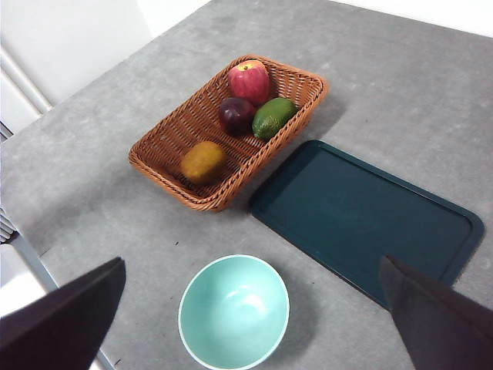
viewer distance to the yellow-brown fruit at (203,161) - 50.4 centimetres
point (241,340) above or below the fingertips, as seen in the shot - below
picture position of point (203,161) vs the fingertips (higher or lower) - higher
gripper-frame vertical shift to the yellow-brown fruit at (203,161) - down: 8.0 centimetres
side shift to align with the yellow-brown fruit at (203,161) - left: 7.1 centimetres
